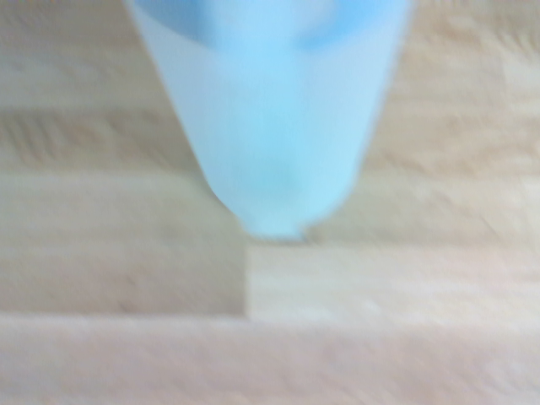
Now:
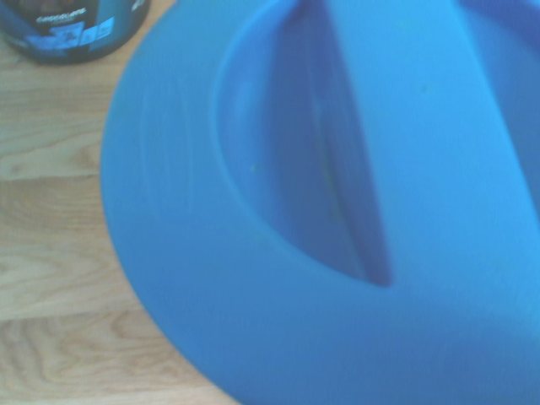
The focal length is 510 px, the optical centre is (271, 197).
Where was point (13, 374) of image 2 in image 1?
[27, 149]
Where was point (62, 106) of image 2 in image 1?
out of view
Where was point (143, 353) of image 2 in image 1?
[133, 143]
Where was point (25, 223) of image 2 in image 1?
[41, 35]
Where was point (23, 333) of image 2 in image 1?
[36, 120]
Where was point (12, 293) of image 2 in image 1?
[28, 88]
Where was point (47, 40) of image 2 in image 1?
out of view
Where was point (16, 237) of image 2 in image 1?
[33, 45]
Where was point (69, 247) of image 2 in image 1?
[77, 57]
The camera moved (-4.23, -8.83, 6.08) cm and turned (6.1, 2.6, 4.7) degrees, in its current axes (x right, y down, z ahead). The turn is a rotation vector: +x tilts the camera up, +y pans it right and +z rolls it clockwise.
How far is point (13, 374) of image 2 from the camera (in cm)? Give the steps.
In image 1: (27, 149)
Lens distortion: small
With the camera's turn undone = (27, 149) rotated by (-6.1, -2.6, -4.7) degrees = (-2, 224)
Disparity in y = 224 - 374 = -150 px
Pixels from centre = 224 - 197 = 27 px
Depth = (focal length × move down - pixels from centre × move ahead) / disparity = (510 × (-8.83) - 27 × 6.08) / (-150) = (-4503.3 - 164.16) / (-150) = -4667.46 / (-150) = 31.1 cm
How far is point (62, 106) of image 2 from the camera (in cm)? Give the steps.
In image 1: out of view, so can't triangulate
Estimated depth ≈ 40.0 cm
